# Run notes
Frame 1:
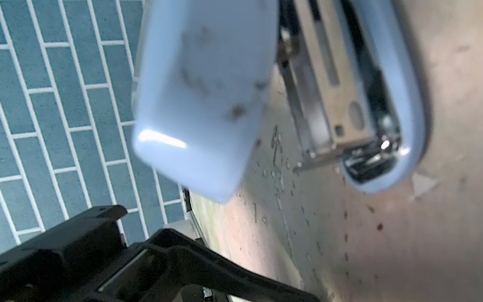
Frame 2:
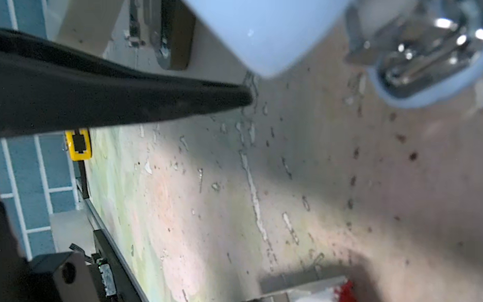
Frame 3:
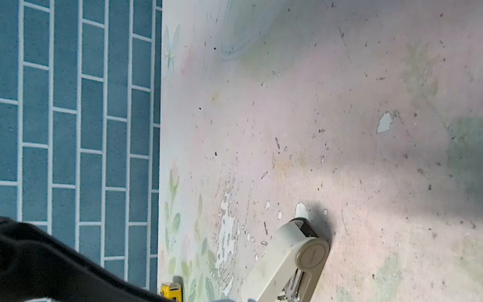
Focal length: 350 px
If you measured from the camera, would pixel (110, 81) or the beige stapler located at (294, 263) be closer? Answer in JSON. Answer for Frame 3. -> {"result": "beige stapler located at (294, 263)"}
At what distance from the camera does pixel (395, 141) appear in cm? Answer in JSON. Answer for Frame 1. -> {"result_cm": 6.1}
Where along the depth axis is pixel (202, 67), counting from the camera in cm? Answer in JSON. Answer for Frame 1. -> {"result_cm": 5.3}
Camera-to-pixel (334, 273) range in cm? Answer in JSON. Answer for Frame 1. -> {"result_cm": 10.4}
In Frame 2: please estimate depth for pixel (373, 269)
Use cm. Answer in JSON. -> {"result_cm": 8.0}
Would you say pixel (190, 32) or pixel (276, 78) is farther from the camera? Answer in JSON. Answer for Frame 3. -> {"result": "pixel (190, 32)"}
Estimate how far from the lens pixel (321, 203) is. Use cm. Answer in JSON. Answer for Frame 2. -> {"result_cm": 9.5}
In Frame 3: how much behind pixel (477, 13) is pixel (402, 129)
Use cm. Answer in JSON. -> {"result_cm": 3.0}
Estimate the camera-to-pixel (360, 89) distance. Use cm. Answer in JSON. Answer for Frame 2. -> {"result_cm": 8.2}
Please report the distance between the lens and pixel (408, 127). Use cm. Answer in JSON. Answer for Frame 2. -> {"result_cm": 7.0}
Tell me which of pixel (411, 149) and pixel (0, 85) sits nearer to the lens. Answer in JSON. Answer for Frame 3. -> {"result": "pixel (411, 149)"}
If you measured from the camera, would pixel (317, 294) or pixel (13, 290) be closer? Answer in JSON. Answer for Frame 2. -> {"result": "pixel (317, 294)"}
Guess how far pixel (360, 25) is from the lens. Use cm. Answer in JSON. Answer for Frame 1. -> {"result_cm": 6.6}
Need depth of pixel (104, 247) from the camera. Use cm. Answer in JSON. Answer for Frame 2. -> {"result_cm": 44.6}
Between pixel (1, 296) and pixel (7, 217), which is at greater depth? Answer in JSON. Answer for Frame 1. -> {"result": "pixel (7, 217)"}
